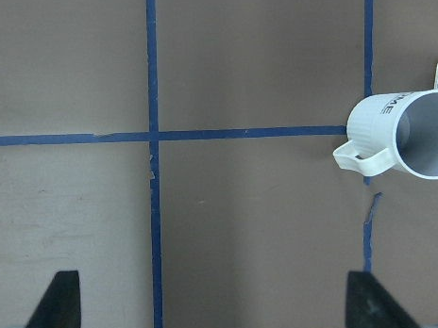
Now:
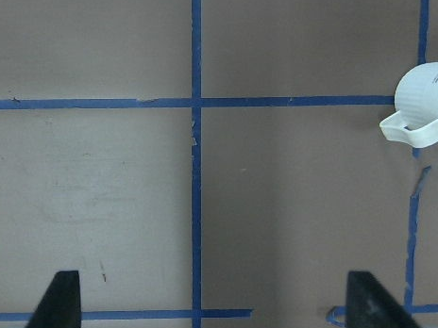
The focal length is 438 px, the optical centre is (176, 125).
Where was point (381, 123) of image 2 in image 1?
[335, 152]
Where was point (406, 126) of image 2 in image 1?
[357, 155]
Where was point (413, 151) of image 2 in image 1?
[364, 179]
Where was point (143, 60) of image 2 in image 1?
[100, 95]
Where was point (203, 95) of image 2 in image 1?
[160, 129]
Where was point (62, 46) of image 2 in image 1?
[17, 82]
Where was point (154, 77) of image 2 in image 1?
[111, 112]
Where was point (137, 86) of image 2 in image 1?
[94, 121]
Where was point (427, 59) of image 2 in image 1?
[374, 91]
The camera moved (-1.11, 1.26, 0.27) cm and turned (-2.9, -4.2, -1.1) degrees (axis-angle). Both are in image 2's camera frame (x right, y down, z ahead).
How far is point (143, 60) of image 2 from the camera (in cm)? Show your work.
Same point in image 1: (100, 95)
Lens distortion: small
Corrected for the turn = (100, 95) rotated by (2.9, 4.2, 1.1) degrees = (133, 72)
Disparity in y = 72 - 60 = 12 px
Pixels from centre = 72 - 125 = -53 px
Depth = (focal length · move down - pixels from centre · move ahead) / disparity = (438 · 1.26 - (-53) · 0.27) / 12 = (551.88 - (-14.31)) / 12 = 566.19 / 12 = 47.2 cm
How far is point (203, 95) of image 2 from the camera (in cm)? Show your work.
Same point in image 1: (160, 129)
Lens distortion: small
Corrected for the turn = (160, 129) rotated by (2.9, 4.2, 1.1) degrees = (192, 107)
Disparity in y = 107 - 95 = 12 px
Pixels from centre = 107 - 125 = -18 px
Depth = (focal length · move down - pixels from centre · move ahead) / disparity = (438 · 1.26 - (-18) · 0.27) / 12 = (551.88 - (-4.86)) / 12 = 556.74 / 12 = 46.4 cm
